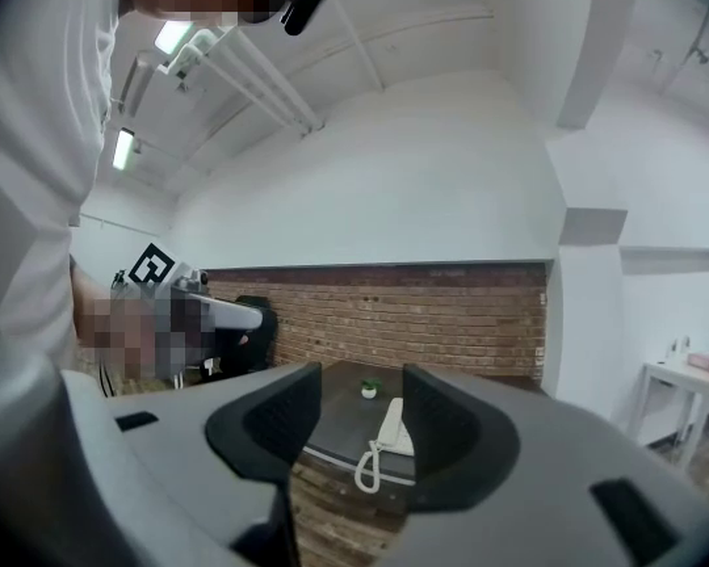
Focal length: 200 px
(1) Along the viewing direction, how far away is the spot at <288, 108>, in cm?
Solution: Somewhere near 138 cm.
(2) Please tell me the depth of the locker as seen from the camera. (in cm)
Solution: No locker in view, so I can't say.
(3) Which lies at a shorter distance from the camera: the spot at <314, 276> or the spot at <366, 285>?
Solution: That's the spot at <366, 285>.
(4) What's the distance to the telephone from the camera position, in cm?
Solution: Maybe 53 cm.
